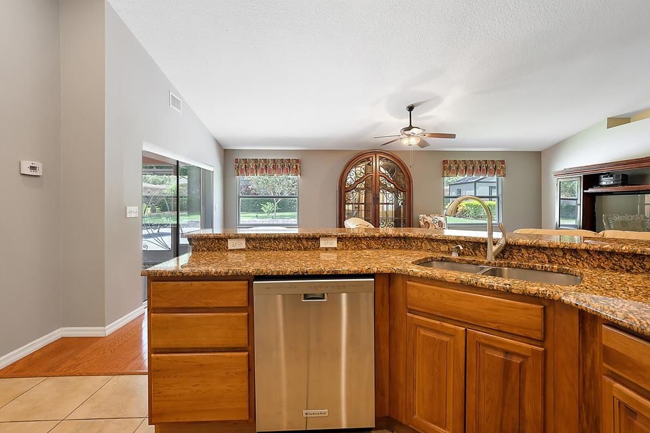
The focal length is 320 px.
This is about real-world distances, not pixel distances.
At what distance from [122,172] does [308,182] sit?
3.96 metres

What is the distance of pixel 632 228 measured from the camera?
15.9 feet

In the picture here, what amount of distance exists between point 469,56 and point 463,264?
8.74ft

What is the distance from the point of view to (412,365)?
1418 mm

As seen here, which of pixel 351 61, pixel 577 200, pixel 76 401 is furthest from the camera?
pixel 577 200

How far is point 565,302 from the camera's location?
1025 millimetres

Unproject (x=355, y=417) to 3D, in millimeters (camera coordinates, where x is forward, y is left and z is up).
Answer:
(1479, -141, -945)

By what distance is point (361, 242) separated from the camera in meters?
2.16

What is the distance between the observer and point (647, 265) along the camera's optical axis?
1375mm

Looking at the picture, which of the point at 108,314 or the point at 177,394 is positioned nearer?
the point at 177,394

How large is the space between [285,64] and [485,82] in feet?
8.01

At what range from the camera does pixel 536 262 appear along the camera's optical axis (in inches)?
64.0

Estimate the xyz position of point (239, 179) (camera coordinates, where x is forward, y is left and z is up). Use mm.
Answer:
(6535, 1778, 762)

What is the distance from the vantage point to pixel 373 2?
267 centimetres

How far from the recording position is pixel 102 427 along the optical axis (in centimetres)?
159

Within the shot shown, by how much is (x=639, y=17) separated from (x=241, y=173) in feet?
19.1

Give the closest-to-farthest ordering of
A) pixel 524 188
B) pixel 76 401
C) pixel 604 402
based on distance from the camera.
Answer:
pixel 604 402 < pixel 76 401 < pixel 524 188

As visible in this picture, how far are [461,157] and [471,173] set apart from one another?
393 mm

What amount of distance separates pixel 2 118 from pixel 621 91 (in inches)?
263

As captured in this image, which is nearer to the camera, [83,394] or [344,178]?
[83,394]

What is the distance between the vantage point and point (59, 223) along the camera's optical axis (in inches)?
104

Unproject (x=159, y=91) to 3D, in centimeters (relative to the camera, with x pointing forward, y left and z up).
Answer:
(356, 187, 141)

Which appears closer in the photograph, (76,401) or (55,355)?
(76,401)
